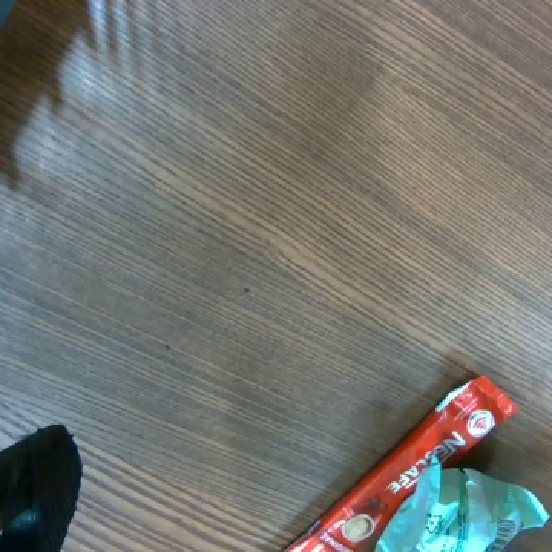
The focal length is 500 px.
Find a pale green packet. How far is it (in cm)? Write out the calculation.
Position in the image: (465, 512)
Endpoints: (399, 509), (545, 509)
Size in the image = 545 − 399 = 146 px
Physical size ≈ 7.0 cm
Distance from the camera = focal length × physical size ÷ size in the image = 500 × 7.0 ÷ 146 = 24.0 cm
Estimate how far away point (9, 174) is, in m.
0.210
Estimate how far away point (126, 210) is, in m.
0.220
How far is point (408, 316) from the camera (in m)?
0.249
